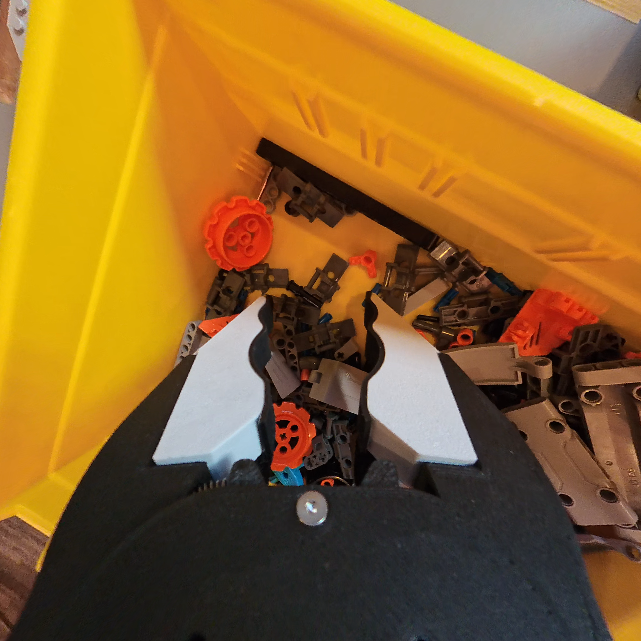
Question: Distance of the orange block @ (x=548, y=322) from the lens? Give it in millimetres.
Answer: The orange block @ (x=548, y=322) sits about 130 mm away.

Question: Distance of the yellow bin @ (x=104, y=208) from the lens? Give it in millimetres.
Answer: The yellow bin @ (x=104, y=208) sits about 90 mm away.

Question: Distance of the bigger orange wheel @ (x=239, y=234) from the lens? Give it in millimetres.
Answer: The bigger orange wheel @ (x=239, y=234) sits about 141 mm away.

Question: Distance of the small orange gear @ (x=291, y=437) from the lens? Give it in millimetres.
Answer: The small orange gear @ (x=291, y=437) sits about 164 mm away.

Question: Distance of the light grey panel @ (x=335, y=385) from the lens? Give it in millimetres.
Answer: The light grey panel @ (x=335, y=385) sits about 149 mm away.

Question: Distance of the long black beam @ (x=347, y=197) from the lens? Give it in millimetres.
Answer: The long black beam @ (x=347, y=197) sits about 134 mm away.

